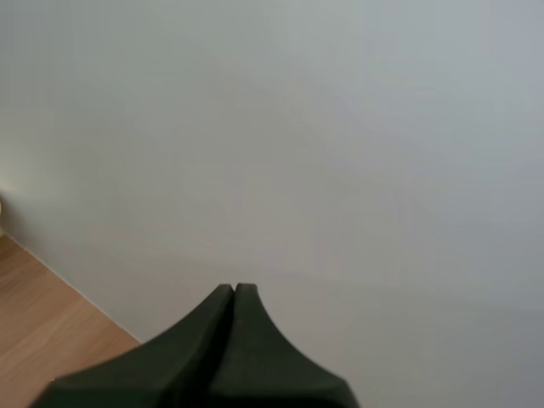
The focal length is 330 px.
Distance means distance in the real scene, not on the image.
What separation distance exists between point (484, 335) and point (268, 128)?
303 millimetres

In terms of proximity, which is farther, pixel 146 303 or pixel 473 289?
pixel 146 303

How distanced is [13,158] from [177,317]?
0.322 metres

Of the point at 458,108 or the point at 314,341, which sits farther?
the point at 314,341

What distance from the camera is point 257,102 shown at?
30.6 cm

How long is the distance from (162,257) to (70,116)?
0.673 feet

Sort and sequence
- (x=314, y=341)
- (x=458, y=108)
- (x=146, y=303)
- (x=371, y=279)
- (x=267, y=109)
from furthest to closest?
(x=146, y=303)
(x=314, y=341)
(x=371, y=279)
(x=267, y=109)
(x=458, y=108)

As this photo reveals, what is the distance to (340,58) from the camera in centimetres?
26.8

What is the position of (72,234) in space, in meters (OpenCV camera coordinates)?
(-0.296, 0.040, 0.481)

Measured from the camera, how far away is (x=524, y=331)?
0.319m

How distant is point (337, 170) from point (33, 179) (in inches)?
16.82

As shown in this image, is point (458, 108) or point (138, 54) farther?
point (138, 54)

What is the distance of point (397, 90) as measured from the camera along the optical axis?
26.4 cm

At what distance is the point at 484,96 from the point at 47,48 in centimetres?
43.4

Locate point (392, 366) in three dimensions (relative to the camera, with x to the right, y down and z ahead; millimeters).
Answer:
(140, 189, 388)

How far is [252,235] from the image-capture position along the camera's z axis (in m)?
0.374

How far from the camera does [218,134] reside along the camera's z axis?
0.334 metres

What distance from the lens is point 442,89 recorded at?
10.01 inches

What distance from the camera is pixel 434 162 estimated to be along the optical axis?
10.99 inches

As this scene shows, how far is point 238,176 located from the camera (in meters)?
0.347

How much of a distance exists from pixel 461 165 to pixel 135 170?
34.2cm

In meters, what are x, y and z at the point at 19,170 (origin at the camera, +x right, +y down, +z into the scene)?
(-0.361, -0.053, 0.464)

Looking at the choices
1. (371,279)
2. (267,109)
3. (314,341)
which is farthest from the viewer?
(314,341)
